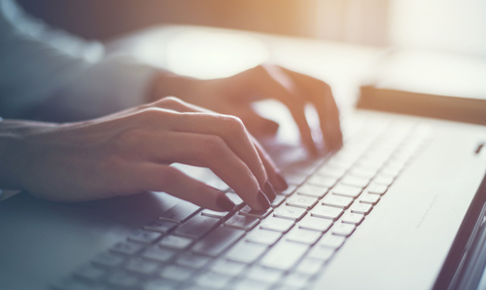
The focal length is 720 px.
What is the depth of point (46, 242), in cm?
38.5
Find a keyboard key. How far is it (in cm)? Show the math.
Position in the image: (218, 240)
Opposite edges: (193, 251), (242, 230)
Size in pixels = sqrt((242 - 193)^2 + (251 - 230)^2) = 53 px
Physical size: about 2.8 cm
Depth = focal length * physical size / size in pixels = 720 * 2.8 / 53 = 38.0 cm
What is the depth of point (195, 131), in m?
0.433
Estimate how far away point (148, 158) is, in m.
0.430
